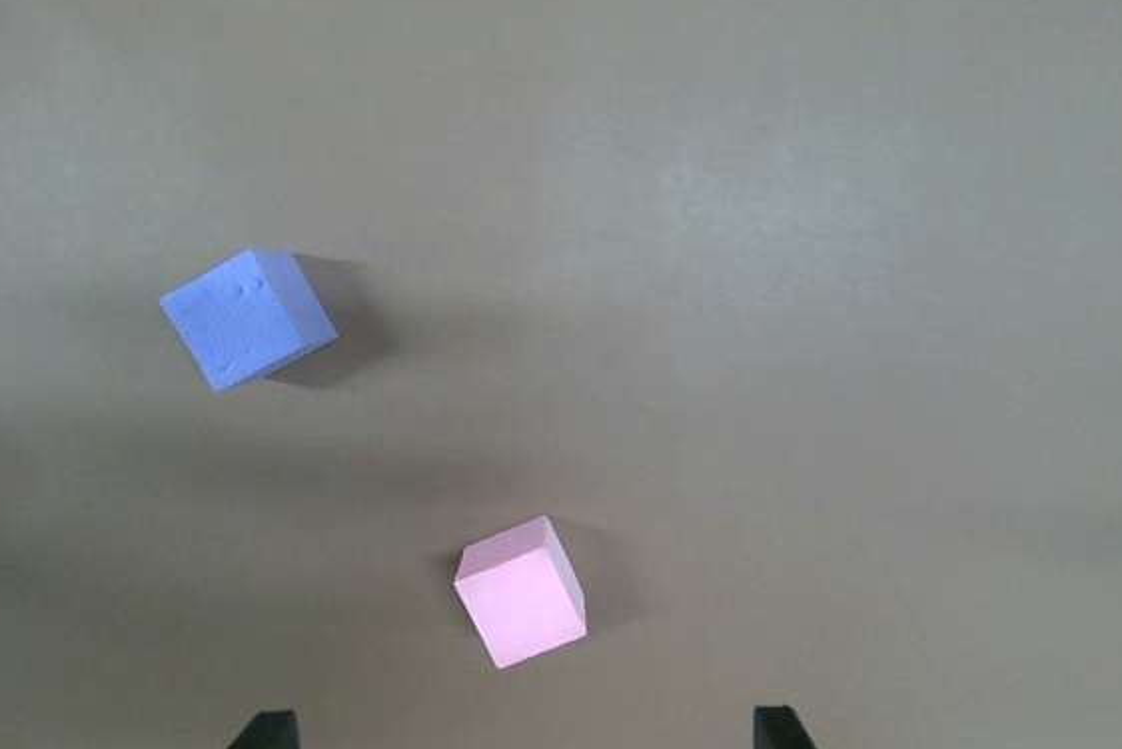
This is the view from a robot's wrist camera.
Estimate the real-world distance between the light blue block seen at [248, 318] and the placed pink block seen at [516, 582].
21.0 cm
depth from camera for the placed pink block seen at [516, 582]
45.4 cm
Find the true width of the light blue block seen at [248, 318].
7.6 cm
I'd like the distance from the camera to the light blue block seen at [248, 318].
42.0 cm
